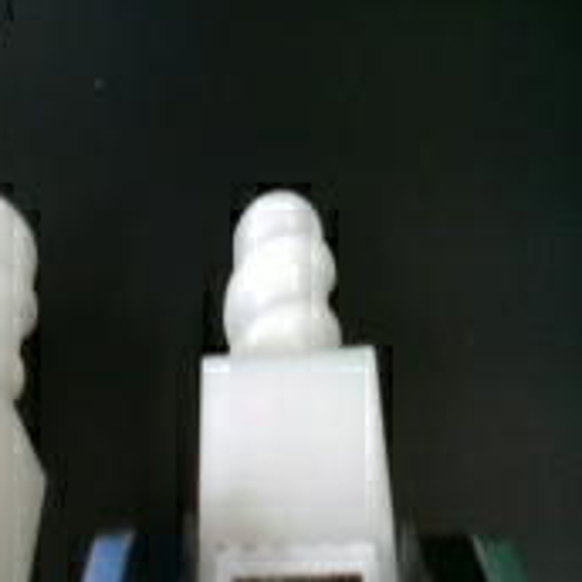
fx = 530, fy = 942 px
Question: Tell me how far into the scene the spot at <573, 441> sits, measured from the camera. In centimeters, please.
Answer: 12.3 cm

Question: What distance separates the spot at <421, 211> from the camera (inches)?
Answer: 5.6 in

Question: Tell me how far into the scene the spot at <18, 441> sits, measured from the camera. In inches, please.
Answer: 3.9 in

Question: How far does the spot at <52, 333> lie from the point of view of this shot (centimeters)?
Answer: 12.5 cm

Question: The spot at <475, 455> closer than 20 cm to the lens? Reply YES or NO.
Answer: YES

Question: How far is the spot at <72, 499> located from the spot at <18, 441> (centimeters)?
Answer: 1.7 cm

